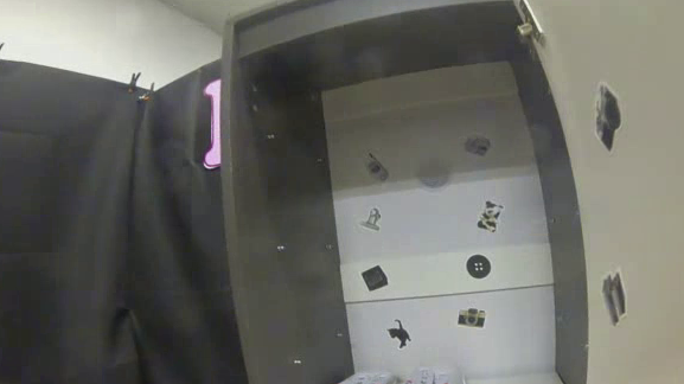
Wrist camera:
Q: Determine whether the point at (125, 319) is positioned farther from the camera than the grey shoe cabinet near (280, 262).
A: Yes.
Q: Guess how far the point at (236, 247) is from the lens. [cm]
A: 39.5
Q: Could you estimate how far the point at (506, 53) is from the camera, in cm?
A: 58.9
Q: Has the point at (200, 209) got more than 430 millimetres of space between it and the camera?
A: Yes.
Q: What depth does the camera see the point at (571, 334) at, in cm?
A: 40.1
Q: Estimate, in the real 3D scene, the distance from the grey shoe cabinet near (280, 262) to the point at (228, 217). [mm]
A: 104
